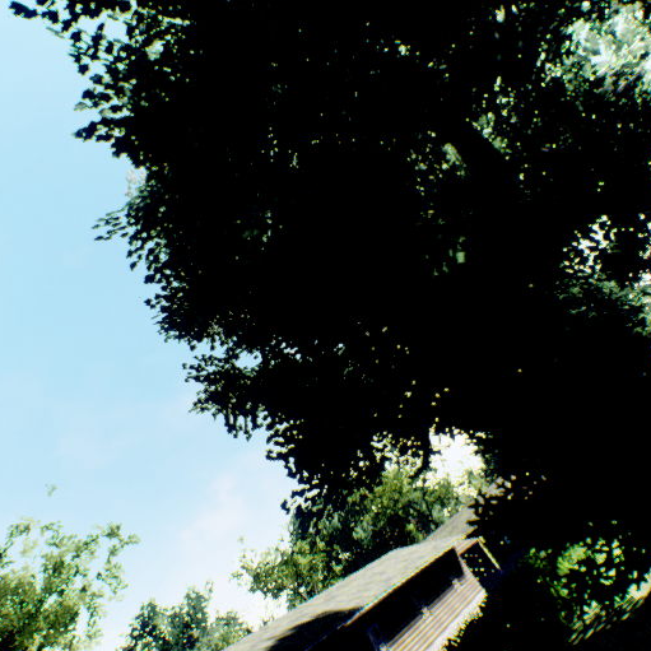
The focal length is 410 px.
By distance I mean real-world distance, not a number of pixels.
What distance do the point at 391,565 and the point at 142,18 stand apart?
108 feet

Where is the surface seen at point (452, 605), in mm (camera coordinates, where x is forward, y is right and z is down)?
(27433, 8299, 18411)

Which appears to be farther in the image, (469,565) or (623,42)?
(469,565)

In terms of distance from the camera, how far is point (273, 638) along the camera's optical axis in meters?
20.8

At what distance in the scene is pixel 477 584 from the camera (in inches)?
1210

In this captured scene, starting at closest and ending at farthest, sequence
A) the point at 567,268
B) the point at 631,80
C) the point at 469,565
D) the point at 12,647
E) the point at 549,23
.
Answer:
1. the point at 549,23
2. the point at 631,80
3. the point at 567,268
4. the point at 12,647
5. the point at 469,565

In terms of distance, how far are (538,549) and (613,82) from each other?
61.8 ft

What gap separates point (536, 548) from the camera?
38.2ft

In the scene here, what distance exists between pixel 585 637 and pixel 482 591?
1961 centimetres

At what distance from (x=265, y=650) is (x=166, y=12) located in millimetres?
25145

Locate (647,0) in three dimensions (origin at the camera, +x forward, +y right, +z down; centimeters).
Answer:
(1270, 1003, -1015)

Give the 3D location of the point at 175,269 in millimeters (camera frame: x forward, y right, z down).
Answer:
(18512, -6946, -2580)

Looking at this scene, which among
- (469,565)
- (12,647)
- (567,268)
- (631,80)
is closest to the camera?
(631,80)

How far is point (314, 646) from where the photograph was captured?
19579mm

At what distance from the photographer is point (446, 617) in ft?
86.3

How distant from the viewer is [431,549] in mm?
30325

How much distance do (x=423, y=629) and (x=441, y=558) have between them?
6.67 m

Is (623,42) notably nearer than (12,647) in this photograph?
Yes

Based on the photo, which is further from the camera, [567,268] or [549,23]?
[567,268]

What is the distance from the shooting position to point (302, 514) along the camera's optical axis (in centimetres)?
1872

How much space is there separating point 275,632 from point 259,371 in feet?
44.9

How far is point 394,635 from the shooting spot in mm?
22851

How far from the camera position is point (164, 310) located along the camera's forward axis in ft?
60.1
